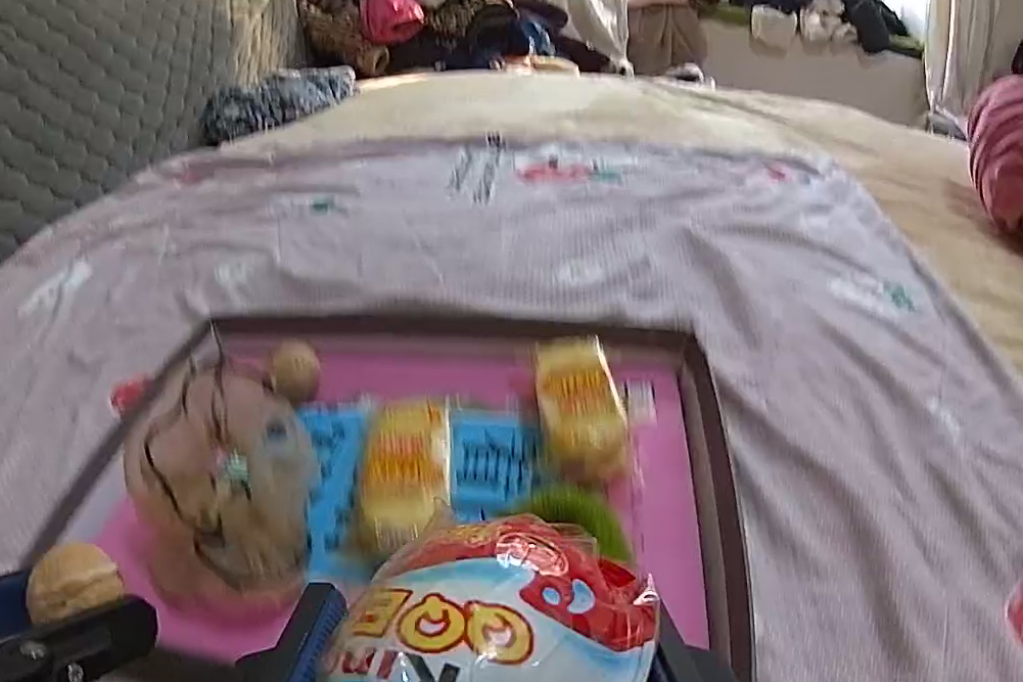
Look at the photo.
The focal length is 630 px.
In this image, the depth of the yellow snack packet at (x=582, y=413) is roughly 29.1 cm.
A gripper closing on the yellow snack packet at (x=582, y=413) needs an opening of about 3.9 cm.
